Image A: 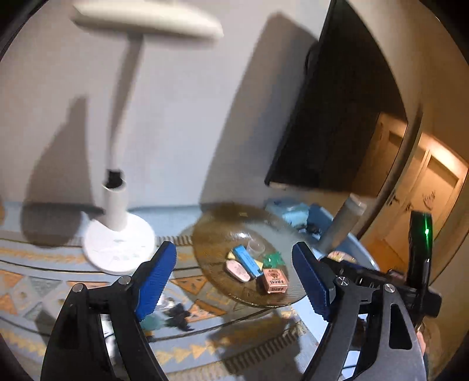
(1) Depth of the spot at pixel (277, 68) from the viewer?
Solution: Depth: 328 millimetres.
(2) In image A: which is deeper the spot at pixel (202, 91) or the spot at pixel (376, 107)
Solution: The spot at pixel (376, 107), it's more distant.
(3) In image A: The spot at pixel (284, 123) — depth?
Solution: The spot at pixel (284, 123) sits about 427 millimetres away.
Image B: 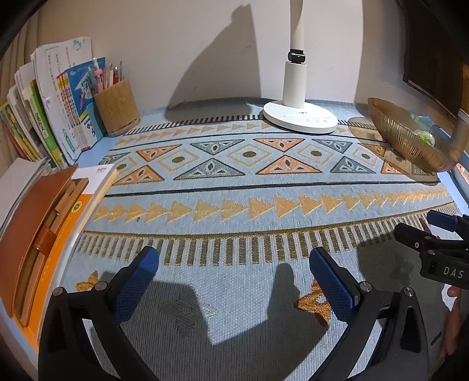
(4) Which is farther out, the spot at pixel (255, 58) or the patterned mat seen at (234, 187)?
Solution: The spot at pixel (255, 58), it's more distant.
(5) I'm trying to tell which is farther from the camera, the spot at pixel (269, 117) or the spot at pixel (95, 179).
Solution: The more distant is the spot at pixel (269, 117).
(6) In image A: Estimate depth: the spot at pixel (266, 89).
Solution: About 353 millimetres from the camera.
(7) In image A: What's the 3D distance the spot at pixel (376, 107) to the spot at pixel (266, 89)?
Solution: It's about 403 millimetres.
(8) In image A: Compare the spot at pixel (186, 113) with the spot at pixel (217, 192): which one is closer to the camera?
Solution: I'd say the spot at pixel (186, 113).
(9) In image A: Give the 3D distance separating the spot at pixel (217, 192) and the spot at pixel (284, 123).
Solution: Roughly 254 millimetres.
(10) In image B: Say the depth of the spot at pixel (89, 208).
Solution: That's 171 millimetres.
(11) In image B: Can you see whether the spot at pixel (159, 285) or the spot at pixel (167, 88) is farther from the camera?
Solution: I'd go with the spot at pixel (167, 88).
